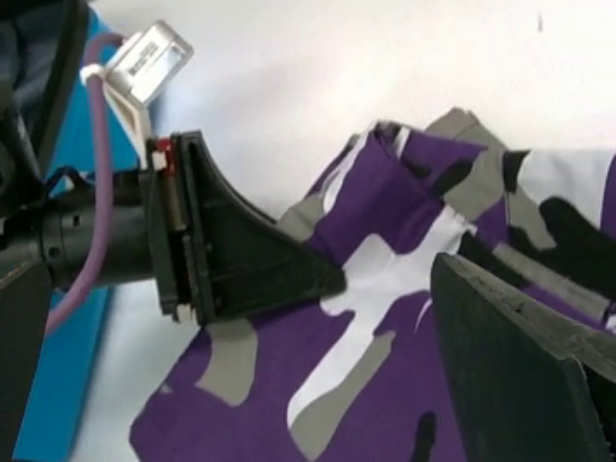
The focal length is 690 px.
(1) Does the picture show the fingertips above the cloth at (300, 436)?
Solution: Yes.
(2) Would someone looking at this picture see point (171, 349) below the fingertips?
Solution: Yes.
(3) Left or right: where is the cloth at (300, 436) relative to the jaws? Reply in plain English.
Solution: To grasp the cloth at (300, 436), the jaws have to slide right.
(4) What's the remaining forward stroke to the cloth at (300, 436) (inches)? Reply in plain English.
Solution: The fingertips would draw even with the cloth at (300, 436) after a forward move of 2.1 in.
